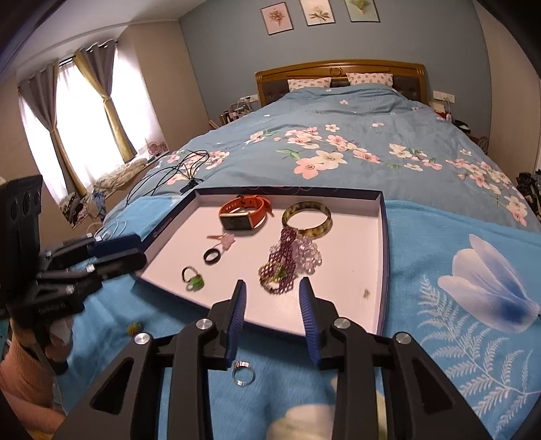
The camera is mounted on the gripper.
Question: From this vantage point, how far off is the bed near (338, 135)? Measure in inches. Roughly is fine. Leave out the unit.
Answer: 28

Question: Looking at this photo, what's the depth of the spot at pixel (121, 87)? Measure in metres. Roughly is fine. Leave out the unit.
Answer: 1.51

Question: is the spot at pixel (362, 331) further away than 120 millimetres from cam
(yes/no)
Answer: No

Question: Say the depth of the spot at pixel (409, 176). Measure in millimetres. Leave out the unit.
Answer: 423

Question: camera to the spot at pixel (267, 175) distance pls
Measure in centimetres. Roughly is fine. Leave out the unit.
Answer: 50

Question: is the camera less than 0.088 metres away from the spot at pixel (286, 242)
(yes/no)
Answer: No

